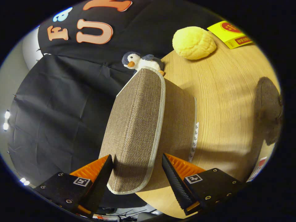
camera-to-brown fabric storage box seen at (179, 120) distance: 7.8 inches.
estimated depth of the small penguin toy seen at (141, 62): 16.5 inches.
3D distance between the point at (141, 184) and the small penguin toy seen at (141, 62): 19.2 inches.
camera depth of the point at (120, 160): 4.5 inches.
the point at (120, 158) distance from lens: 4.5 inches.
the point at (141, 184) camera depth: 4.4 inches.
